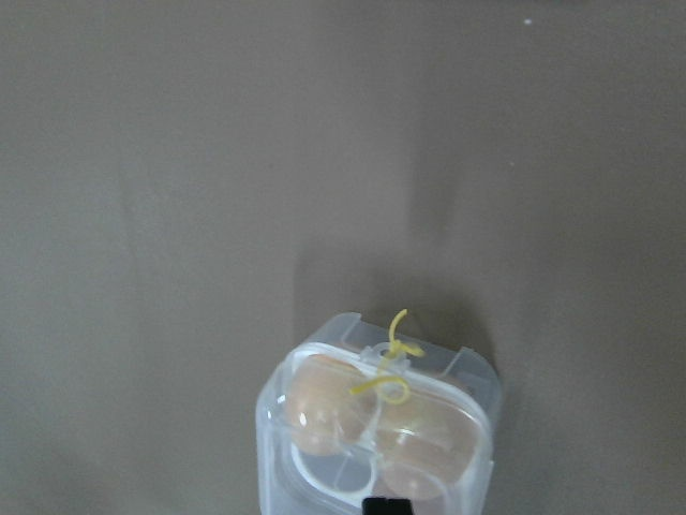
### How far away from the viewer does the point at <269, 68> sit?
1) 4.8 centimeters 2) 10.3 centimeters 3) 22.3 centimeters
3

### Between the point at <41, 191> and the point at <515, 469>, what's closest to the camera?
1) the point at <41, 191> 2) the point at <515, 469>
2

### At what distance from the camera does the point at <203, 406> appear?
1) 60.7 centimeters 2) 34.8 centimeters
2

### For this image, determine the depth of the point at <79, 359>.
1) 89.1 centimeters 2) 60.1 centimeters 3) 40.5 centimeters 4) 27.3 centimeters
3

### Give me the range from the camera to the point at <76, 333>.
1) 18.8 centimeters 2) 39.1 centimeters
2

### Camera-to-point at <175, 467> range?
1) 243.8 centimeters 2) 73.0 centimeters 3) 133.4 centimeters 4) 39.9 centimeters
4

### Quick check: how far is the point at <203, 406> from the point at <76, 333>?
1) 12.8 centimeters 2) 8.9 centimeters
1

